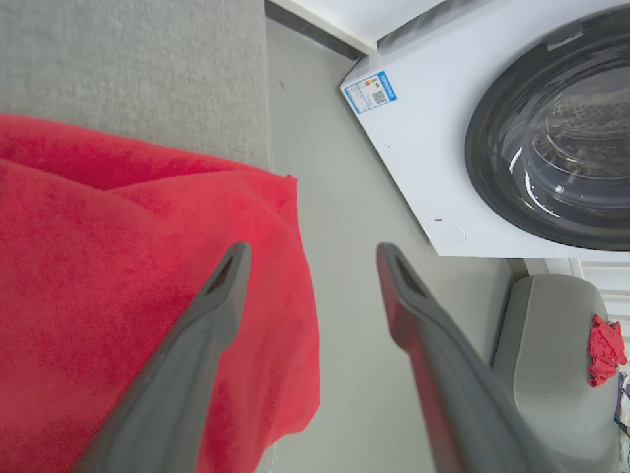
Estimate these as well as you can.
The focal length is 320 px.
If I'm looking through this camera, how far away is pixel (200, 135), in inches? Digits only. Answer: 6.7
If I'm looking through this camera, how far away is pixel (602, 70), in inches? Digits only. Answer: 18.2
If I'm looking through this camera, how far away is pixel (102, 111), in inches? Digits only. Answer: 5.2
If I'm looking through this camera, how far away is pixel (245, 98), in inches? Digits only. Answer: 7.7
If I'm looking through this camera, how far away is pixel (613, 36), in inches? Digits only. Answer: 16.5
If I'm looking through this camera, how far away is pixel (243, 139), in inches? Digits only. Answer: 7.6
